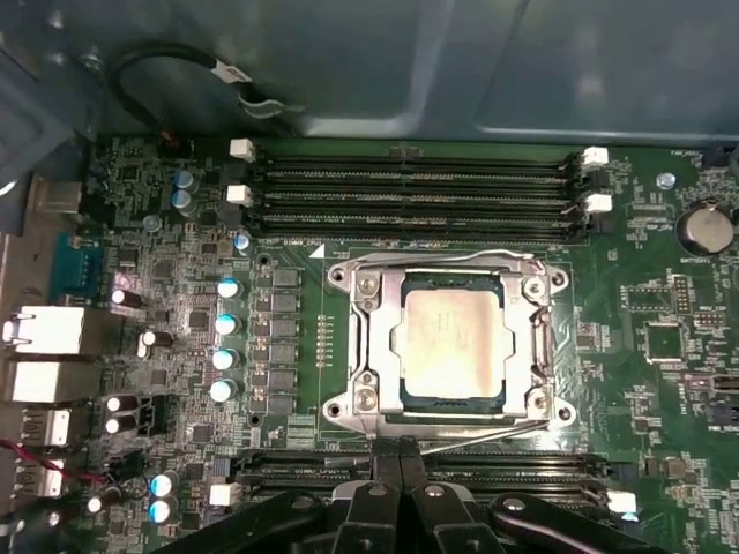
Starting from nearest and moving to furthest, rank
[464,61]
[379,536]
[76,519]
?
[379,536] → [464,61] → [76,519]

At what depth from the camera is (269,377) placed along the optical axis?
0.595 ft

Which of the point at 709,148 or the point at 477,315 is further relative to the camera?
the point at 709,148

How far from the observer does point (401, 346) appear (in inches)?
7.27

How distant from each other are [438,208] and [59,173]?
15.5 cm

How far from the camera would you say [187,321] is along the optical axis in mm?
191

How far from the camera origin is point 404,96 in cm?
18.1

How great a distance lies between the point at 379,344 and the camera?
185 mm

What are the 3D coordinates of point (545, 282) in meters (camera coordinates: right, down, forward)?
(0.075, 0.000, 0.191)

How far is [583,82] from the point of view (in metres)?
0.166

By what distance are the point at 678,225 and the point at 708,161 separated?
35 mm

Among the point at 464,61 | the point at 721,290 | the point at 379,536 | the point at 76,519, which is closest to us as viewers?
the point at 379,536

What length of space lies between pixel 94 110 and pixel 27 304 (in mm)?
76

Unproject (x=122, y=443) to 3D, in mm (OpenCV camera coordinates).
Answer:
(-98, 65, 182)

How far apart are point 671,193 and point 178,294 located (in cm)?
22.2

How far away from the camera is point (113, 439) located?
0.596ft

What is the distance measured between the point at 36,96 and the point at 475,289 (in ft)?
0.545

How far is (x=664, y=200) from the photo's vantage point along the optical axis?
0.668ft

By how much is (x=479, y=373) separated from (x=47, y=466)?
15.5 cm

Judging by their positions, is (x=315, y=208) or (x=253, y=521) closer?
(x=253, y=521)

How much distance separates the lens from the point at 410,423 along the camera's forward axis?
185 mm

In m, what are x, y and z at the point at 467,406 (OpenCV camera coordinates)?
(0.040, 0.050, 0.184)

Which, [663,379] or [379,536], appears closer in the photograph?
[379,536]
